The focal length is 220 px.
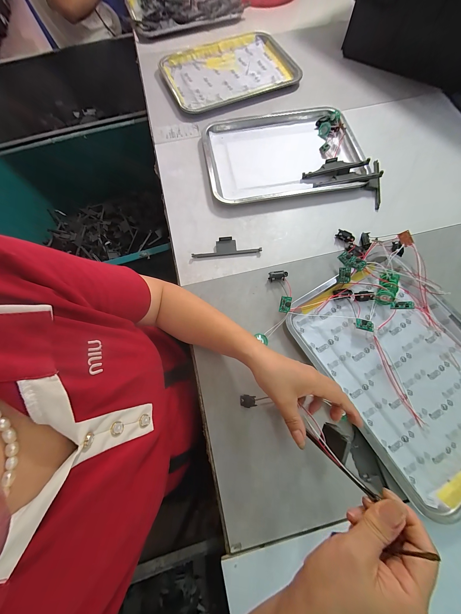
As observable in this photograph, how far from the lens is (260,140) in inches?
21.10

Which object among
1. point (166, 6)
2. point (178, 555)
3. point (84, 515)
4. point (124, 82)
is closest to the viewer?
point (84, 515)

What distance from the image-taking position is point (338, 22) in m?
0.737

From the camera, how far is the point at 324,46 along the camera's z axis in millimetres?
689

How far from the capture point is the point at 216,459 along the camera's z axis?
32.7 centimetres

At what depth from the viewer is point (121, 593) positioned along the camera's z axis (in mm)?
189

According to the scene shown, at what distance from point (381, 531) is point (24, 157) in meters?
1.135

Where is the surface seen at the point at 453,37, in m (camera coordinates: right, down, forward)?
(0.502, -0.607, 0.488)

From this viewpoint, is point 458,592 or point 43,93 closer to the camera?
point 458,592

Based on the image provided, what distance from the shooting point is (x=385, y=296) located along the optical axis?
14.99 inches

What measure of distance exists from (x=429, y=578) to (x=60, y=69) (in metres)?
1.643

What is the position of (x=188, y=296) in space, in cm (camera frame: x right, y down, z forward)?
(-6.7, -1.7, 34.8)

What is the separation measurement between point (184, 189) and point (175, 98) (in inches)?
12.43

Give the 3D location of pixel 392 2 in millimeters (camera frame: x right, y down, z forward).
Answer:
(398, -750, 533)

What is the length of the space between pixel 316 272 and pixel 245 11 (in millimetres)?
939

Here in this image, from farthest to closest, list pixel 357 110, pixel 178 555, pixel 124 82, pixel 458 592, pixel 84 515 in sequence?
pixel 124 82 → pixel 357 110 → pixel 178 555 → pixel 458 592 → pixel 84 515

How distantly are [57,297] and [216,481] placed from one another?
0.322 metres

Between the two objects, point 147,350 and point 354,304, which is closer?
point 147,350

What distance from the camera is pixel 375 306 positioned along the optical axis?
0.394 m

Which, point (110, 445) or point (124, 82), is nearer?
point (110, 445)

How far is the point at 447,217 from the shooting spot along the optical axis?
457 millimetres

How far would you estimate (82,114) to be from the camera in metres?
0.963

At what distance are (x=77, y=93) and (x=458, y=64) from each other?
1328 millimetres
